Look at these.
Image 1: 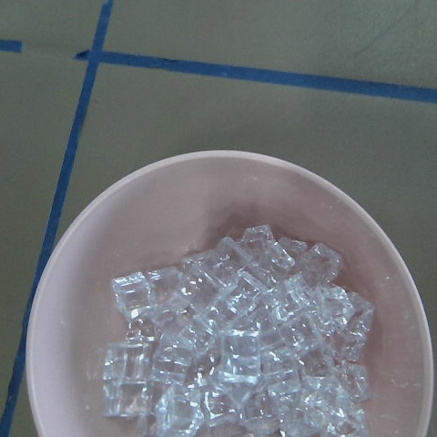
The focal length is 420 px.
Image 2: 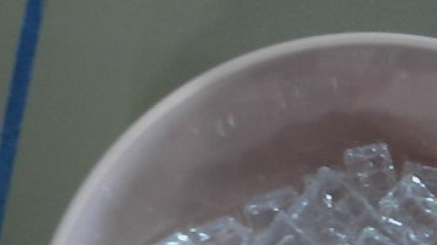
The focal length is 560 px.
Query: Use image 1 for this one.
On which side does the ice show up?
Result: left
